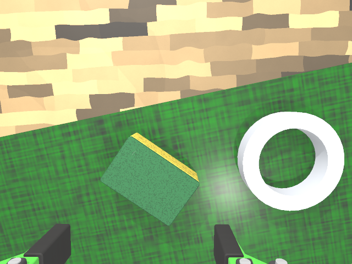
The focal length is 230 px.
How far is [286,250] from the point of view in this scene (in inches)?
11.47

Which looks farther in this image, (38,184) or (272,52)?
(38,184)

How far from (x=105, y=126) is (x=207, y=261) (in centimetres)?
21.4

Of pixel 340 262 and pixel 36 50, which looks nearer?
pixel 36 50

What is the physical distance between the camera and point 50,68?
27.2 centimetres

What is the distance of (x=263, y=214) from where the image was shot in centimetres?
28.7

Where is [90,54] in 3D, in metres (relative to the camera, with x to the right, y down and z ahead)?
(-0.100, -0.091, 0.269)

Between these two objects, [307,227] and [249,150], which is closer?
[249,150]

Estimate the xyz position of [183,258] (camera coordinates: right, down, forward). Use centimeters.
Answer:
(1.0, 16.2, 29.5)

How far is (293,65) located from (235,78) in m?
0.068

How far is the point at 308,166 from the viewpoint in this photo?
27.9cm

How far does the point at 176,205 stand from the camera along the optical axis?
24.6cm

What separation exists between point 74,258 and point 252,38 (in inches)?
13.70

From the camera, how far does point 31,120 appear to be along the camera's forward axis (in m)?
0.279

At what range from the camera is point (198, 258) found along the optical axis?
0.294 m

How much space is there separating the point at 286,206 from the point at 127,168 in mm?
182

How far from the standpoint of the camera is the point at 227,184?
0.930 feet
